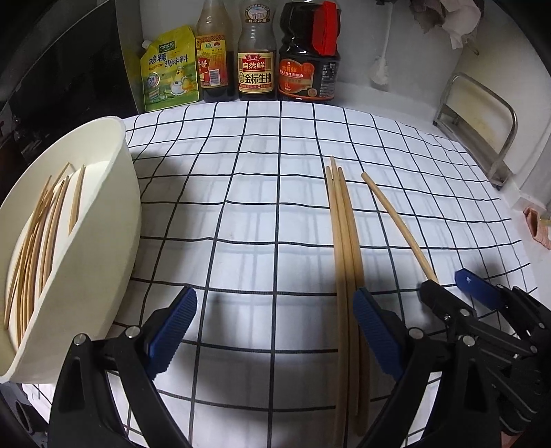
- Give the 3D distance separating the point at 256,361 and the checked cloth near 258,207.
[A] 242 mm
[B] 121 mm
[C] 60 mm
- B
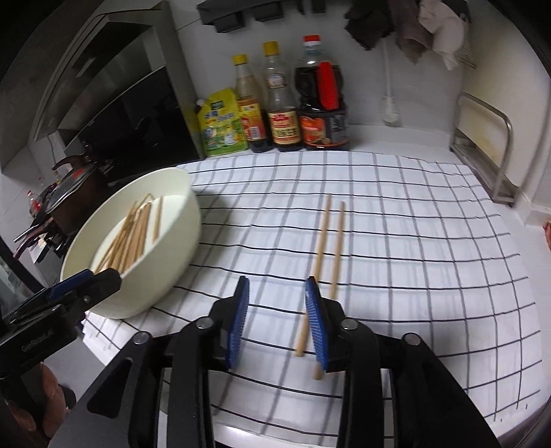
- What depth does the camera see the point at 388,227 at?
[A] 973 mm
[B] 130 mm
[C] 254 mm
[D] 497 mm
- C
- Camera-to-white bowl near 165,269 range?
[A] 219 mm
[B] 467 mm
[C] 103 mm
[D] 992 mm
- A
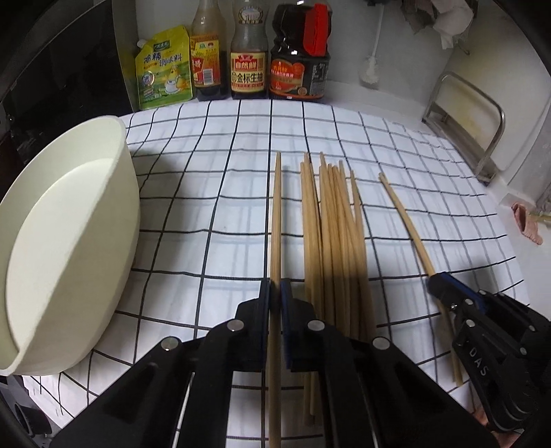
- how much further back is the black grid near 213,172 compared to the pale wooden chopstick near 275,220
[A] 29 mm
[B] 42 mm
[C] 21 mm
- B
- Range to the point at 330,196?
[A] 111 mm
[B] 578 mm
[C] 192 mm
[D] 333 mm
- C
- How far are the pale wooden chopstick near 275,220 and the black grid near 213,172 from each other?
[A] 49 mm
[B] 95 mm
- B
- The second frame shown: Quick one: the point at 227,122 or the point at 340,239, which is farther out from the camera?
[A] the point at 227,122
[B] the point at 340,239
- A
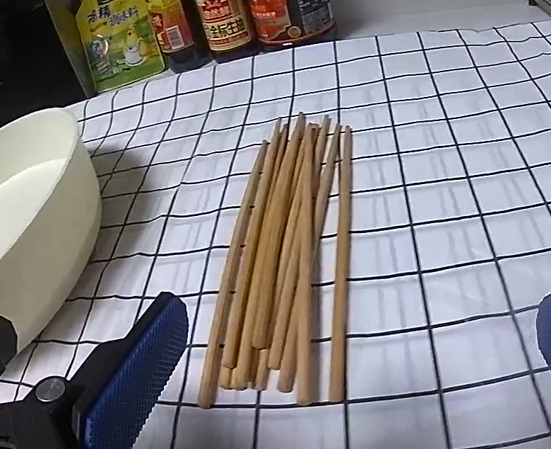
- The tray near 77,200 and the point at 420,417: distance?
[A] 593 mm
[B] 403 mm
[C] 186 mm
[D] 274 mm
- D
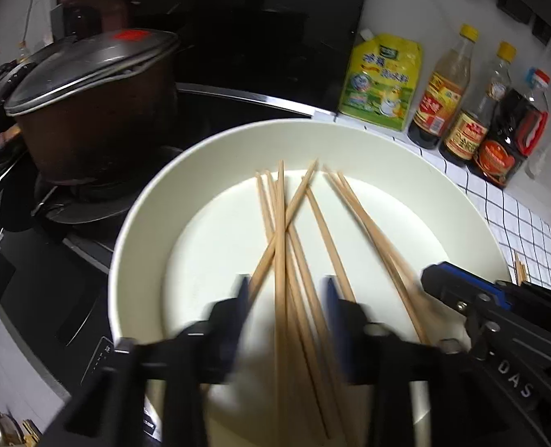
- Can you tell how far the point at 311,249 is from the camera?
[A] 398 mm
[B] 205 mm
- B
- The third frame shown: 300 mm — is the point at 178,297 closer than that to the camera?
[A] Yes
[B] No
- A
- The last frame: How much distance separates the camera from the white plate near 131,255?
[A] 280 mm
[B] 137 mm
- B
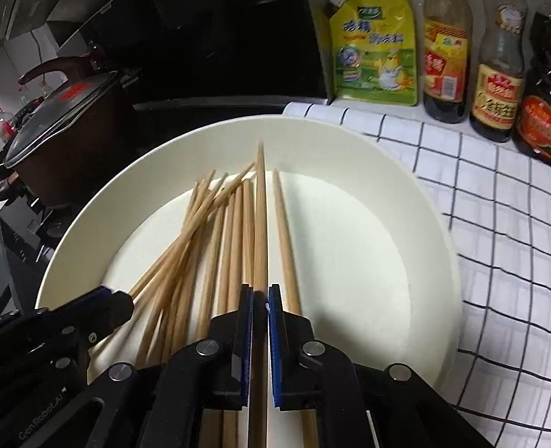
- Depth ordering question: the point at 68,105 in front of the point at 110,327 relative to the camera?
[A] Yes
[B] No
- B
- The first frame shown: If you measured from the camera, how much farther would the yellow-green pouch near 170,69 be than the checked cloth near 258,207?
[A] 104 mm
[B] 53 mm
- A
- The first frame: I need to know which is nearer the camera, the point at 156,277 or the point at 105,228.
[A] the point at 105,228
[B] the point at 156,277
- A
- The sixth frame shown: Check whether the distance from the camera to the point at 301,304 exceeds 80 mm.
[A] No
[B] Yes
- B
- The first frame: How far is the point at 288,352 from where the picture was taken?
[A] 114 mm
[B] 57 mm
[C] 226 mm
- A
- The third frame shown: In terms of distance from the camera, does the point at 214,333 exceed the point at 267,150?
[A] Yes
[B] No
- B
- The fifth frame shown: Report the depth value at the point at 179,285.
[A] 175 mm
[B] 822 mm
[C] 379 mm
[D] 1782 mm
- A
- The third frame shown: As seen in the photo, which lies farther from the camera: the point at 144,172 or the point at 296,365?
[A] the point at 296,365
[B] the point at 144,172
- B
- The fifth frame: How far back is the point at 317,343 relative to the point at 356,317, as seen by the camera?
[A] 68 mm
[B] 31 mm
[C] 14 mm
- A
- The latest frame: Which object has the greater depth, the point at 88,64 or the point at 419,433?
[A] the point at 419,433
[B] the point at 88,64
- B
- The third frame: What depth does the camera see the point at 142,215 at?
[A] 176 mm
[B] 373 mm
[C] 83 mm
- A
